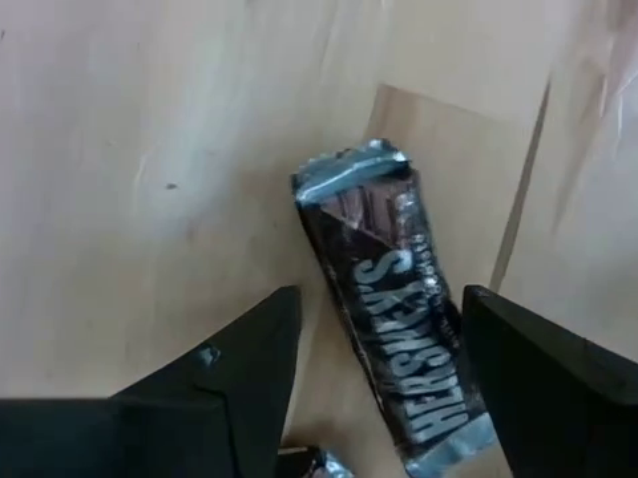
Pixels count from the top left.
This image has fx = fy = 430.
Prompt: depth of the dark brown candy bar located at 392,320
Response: 0.100 m

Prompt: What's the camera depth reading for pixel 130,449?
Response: 0.038 m

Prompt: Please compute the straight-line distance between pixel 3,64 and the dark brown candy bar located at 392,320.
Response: 0.100 m

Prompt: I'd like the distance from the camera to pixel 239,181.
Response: 0.103 m

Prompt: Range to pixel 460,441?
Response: 0.107 m

